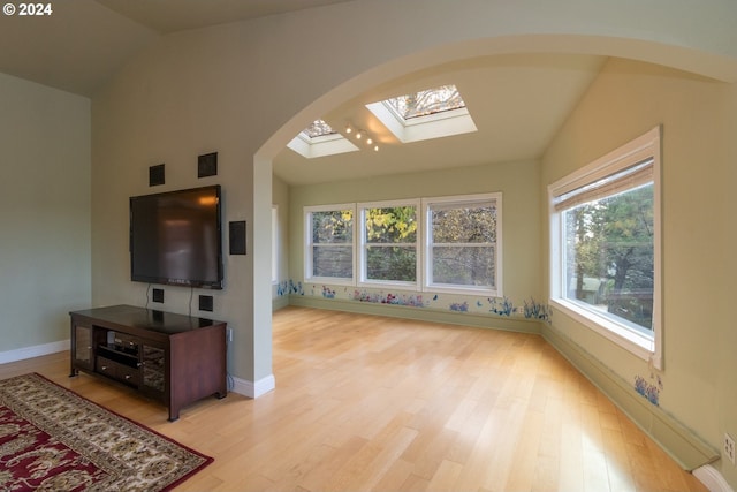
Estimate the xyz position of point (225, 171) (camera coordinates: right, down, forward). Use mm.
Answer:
(-1215, -634, 2861)

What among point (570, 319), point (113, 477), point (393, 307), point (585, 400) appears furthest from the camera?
point (393, 307)

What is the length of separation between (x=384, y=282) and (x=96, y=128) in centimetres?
441

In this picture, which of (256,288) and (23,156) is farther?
(23,156)

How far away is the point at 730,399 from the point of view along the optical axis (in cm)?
156

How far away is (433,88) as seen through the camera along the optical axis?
323 centimetres

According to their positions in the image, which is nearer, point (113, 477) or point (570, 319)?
point (113, 477)

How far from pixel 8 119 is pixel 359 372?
14.9ft

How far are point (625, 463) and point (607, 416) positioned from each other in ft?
1.87

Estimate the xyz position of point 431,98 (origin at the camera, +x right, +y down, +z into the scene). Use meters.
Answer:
(0.74, -1.74, 3.98)

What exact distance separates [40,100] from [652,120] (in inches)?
229

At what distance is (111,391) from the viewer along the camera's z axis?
110 inches

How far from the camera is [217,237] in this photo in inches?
111

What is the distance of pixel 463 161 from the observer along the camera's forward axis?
15.6ft

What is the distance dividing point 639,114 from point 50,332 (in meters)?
5.98

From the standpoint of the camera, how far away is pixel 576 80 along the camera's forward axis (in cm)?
290

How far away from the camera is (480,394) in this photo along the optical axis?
270cm

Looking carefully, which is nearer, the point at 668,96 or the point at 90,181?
the point at 668,96

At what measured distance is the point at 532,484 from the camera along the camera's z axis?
1.70 meters

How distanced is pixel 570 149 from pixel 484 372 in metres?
2.38

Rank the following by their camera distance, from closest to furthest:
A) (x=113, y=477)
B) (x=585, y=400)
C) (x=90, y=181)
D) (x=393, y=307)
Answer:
(x=113, y=477) < (x=585, y=400) < (x=90, y=181) < (x=393, y=307)

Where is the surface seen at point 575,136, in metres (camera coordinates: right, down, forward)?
(2.01, -1.07, 3.29)

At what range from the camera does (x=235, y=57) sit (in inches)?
113
